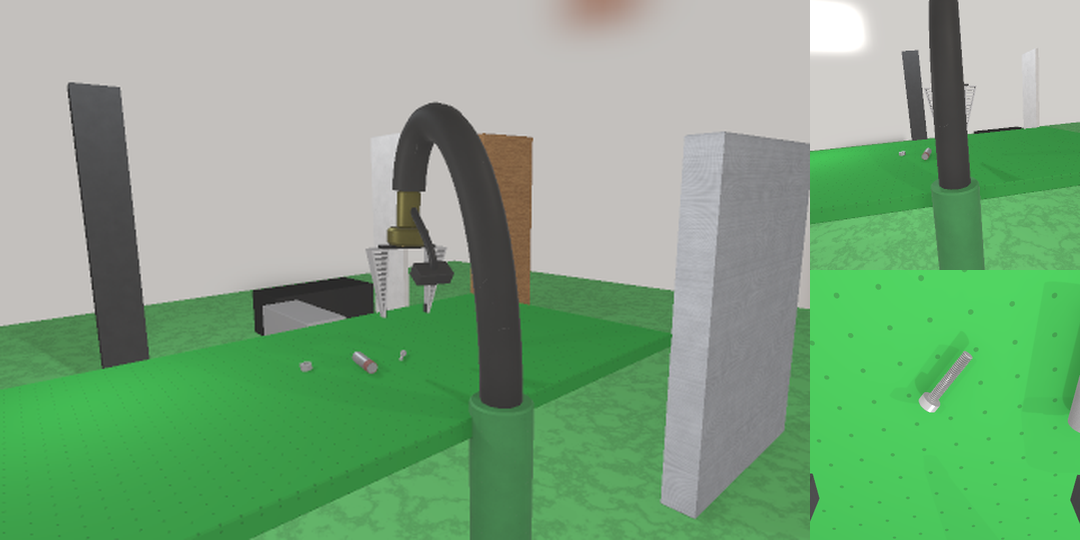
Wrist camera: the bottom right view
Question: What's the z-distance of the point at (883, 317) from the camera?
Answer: Close to 16.7 cm.

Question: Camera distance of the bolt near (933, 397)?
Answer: Its depth is about 18.4 cm.

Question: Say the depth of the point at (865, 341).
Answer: Roughly 17.3 cm.

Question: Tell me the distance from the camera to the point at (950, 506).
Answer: Looks like 24.6 cm.

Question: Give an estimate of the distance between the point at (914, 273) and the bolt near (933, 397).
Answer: Just about 6.3 cm.

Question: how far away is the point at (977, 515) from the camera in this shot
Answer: 25.3 cm or so.

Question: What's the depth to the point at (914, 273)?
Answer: 15.6 cm, roughly.

